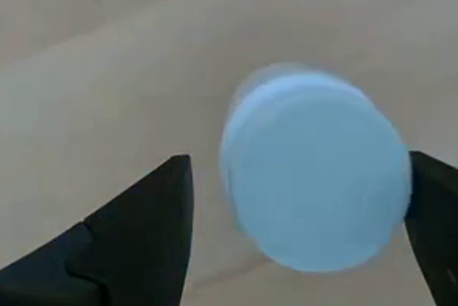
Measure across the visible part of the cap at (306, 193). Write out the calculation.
Actual span ≈ 3.7 cm
Opposite edges: (283, 264), (344, 81)
Apparent span = √((344 − 283)² + (264 − 81)²) = 193 px
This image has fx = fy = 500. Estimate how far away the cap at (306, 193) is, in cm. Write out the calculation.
Depth = focal length × actual span / apparent span = 500 × 3.7 / 193 = 9.6 cm
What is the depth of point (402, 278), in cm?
17.7
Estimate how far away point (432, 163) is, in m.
0.10
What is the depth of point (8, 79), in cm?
16.9
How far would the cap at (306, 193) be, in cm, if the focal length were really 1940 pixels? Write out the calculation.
Depth = focal length × actual span / apparent span = 1940 × 3.7 / 193 = 37.2 cm
